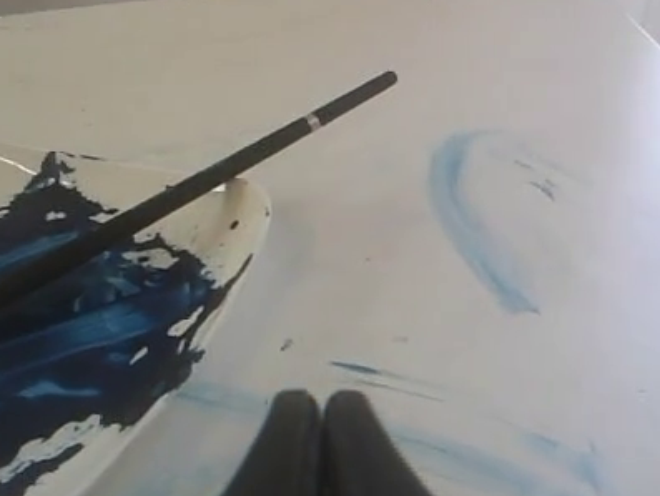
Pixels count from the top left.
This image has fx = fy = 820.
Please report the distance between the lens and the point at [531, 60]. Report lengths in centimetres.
55.2 centimetres
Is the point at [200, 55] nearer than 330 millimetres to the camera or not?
no
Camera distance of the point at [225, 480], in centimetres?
29.8 centimetres
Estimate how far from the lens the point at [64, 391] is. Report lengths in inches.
13.1 inches
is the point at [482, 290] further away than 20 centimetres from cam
yes
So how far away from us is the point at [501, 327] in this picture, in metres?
0.352 metres
